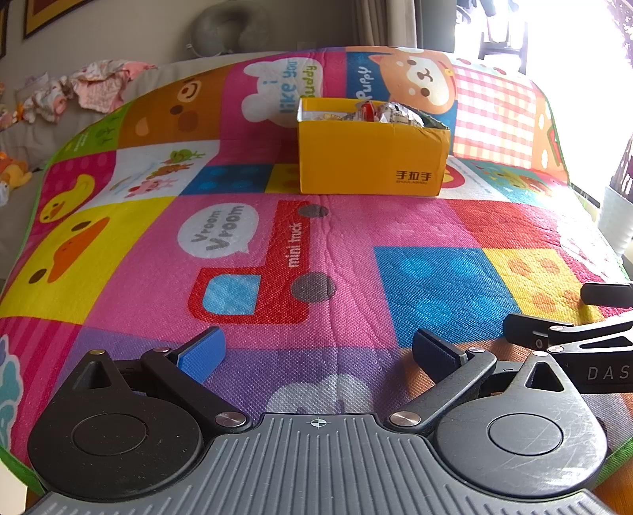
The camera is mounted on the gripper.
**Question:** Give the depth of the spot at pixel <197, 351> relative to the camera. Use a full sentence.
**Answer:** From the viewpoint of this photo, the spot at pixel <197, 351> is 109 millimeters away.

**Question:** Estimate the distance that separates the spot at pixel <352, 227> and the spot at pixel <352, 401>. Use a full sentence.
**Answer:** The segment joining the spot at pixel <352, 227> and the spot at pixel <352, 401> has a length of 161 millimeters.

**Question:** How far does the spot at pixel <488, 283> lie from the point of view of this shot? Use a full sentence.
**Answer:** The spot at pixel <488, 283> has a depth from the camera of 199 millimeters.

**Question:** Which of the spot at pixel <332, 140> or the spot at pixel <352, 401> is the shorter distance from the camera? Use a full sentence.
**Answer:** In the depth comparison of the spot at pixel <332, 140> and the spot at pixel <352, 401>, the closer one is the spot at pixel <352, 401>.

